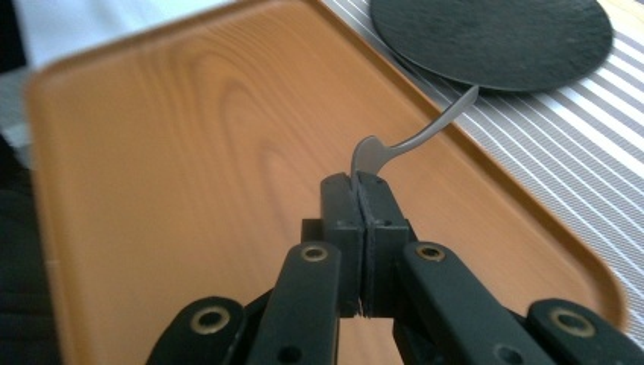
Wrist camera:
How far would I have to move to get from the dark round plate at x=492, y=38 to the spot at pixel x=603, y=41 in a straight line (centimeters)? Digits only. 8.5
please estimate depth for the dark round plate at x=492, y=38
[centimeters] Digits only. 29.7
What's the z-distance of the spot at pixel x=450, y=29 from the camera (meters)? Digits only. 0.305
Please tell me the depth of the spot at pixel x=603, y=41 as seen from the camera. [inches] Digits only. 10.8
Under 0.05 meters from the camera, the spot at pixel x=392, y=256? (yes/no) no
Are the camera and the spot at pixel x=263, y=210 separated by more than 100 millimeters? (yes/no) yes
